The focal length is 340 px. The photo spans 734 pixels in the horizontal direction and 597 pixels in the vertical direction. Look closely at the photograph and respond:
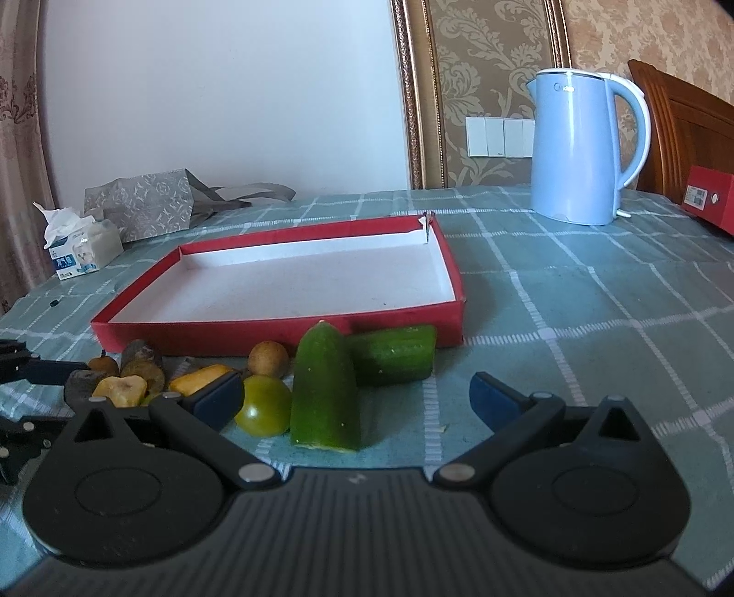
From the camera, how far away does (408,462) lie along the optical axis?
152 millimetres

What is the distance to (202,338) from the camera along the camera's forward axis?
23.4 cm

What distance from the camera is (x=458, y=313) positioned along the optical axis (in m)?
0.21

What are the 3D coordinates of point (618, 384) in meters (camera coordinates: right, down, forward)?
(0.167, 0.059, 0.164)

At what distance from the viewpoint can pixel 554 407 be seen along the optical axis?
0.254 ft

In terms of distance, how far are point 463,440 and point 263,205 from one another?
0.68m

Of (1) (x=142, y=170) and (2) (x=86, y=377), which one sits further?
(1) (x=142, y=170)

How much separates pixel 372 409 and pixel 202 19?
100.8 cm

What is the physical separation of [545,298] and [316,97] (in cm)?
71.9

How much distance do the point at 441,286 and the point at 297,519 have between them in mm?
264

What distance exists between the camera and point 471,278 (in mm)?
310

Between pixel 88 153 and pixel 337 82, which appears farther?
pixel 88 153

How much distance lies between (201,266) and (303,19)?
0.68 m

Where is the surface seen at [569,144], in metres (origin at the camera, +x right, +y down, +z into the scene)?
(0.310, -0.213, 0.393)

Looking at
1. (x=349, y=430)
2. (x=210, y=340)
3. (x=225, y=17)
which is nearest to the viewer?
(x=349, y=430)

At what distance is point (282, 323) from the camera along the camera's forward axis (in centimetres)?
22.2

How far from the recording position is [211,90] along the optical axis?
2.404ft

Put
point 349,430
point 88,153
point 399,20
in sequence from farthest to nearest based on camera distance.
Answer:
1. point 88,153
2. point 399,20
3. point 349,430

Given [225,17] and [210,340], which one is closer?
[210,340]

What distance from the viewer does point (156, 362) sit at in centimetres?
21.3

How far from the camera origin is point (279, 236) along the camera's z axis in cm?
39.9

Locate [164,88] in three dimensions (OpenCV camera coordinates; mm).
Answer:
(-538, -569, 726)

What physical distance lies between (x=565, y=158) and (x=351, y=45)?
571 millimetres
